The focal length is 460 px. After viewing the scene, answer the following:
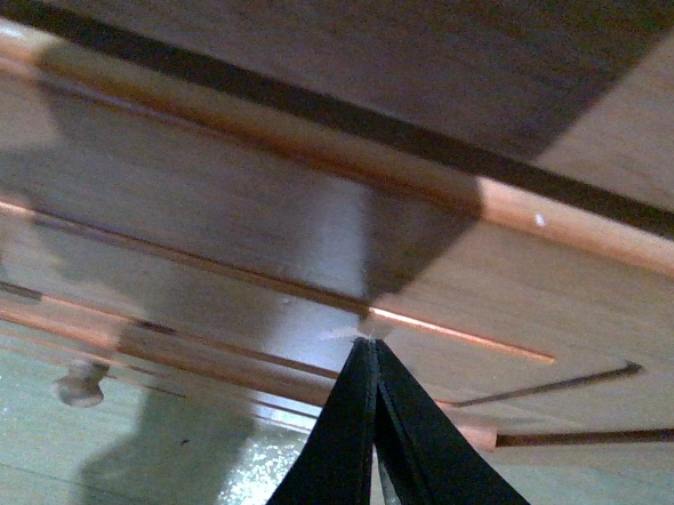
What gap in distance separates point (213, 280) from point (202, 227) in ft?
0.077

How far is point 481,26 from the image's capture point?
0.042 m

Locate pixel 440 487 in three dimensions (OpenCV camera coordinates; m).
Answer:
(0.014, 0.032, 0.061)

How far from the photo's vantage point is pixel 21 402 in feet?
1.348

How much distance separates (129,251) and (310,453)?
5.2cm

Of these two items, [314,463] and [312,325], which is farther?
[312,325]

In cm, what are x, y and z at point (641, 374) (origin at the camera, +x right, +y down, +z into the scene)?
(6.1, 2.4, 9.1)

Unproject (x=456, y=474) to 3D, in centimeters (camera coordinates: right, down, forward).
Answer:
(1.7, 3.1, 6.3)

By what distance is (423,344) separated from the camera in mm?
104

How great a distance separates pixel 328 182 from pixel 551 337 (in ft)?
0.176

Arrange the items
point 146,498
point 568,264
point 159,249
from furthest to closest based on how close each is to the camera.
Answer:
point 146,498
point 159,249
point 568,264

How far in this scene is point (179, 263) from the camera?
8.9cm

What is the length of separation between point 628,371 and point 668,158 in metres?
0.057

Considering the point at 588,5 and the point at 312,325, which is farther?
the point at 312,325

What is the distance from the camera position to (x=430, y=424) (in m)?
0.072

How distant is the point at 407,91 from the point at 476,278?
0.110 feet

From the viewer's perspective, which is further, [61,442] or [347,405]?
[61,442]

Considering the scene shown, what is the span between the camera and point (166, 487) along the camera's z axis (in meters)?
0.413

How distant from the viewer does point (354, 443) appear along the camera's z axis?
68mm

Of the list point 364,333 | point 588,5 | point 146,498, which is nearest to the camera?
point 588,5

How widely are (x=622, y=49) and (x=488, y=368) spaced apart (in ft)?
0.272

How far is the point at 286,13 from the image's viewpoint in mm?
45

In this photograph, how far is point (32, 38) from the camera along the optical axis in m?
0.053
